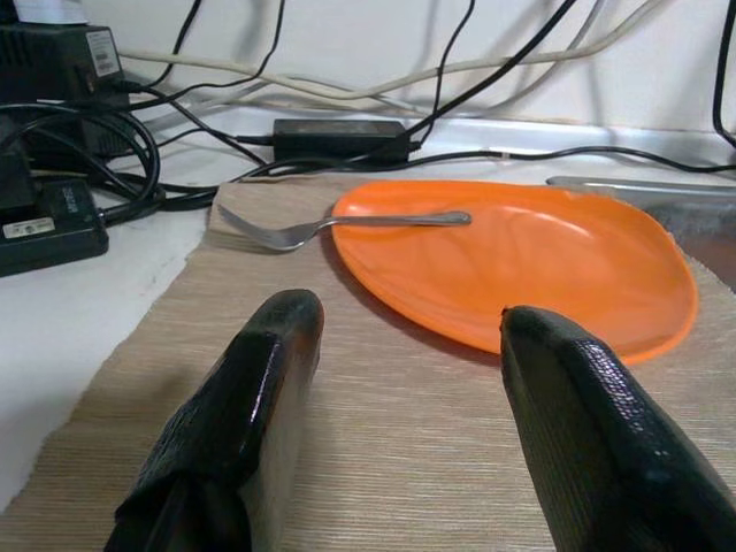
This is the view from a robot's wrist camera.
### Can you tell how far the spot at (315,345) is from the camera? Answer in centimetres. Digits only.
9.9

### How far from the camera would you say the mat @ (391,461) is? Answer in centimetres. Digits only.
17.3

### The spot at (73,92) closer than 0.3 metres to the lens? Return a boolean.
False

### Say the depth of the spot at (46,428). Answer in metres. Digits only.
0.182

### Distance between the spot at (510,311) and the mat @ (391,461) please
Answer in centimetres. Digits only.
9.6

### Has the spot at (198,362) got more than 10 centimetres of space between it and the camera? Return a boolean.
True

